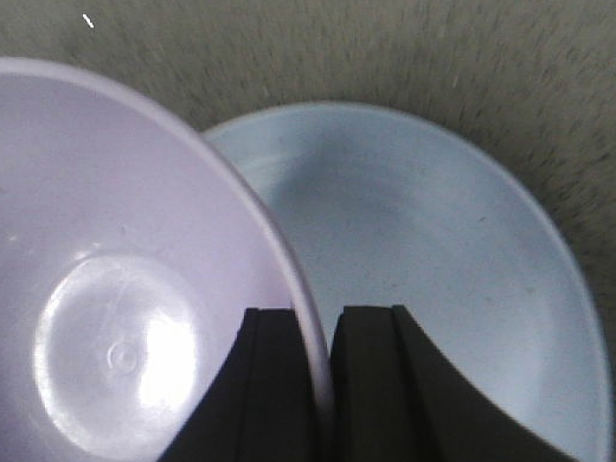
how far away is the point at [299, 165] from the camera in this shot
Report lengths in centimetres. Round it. 26 centimetres
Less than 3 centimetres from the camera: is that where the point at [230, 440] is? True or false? False
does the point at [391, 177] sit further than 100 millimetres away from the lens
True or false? True
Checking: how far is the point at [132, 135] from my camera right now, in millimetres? 138 millimetres
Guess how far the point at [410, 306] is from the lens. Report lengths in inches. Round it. 9 inches
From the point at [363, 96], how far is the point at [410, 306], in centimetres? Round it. 11 centimetres
